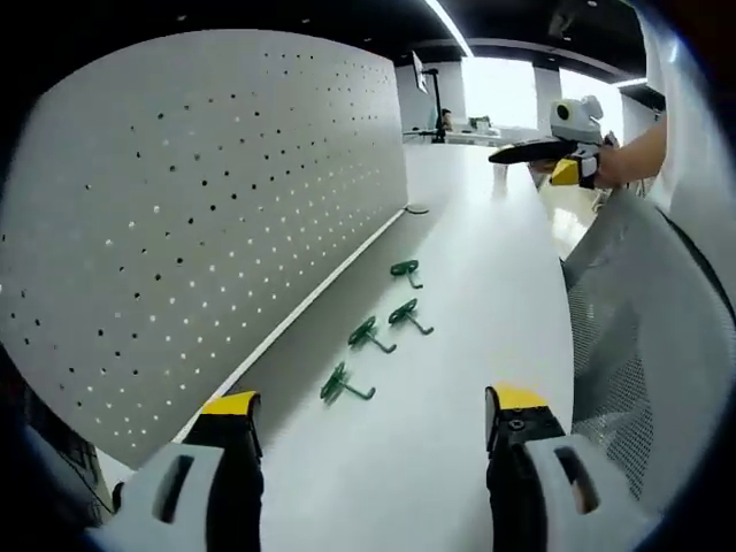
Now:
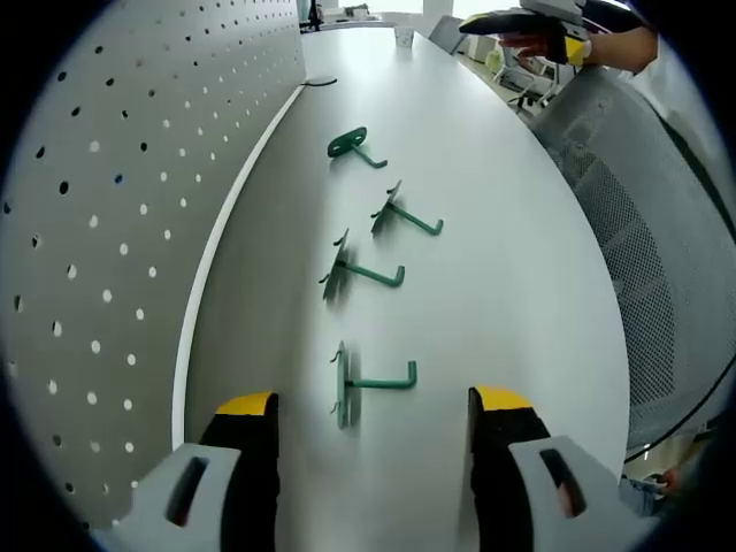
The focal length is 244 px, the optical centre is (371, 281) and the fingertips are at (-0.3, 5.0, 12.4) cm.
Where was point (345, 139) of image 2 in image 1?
[403, 266]
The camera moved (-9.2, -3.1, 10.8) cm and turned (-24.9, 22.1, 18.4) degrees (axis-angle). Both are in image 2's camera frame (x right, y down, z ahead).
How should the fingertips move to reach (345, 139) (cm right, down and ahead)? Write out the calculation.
Match in image 1: (403, 266)
Lens distortion: significant, but it mostly cancels in the depth
With the camera's turn undone = (403, 266) rotated by (24.9, -22.1, -18.4) degrees = (278, 152)
Parallax in x = 278 - 345 = -67 px
Pixels from centre = 278 - 371 = -93 px
Depth = (focal length * move right - pixels from centre * move ahead) / parallax = (244 * (-9.2) - (-93) * 10.8) / (-67) = (-2244.8 - (-1004.4)) / (-67) = -1240.4 / (-67) = 18.5 cm
Right of the camera ≈ -2.3 cm
Down from the camera ≈ -12.3 cm
From the fingertips = (right, down, depth) - fingertips = (-2.3, -12.3, 18.5) - (-0.3, 5.0, 12.4) = (-2.0, -17.3, 6.1) cm
Between the fingers? no
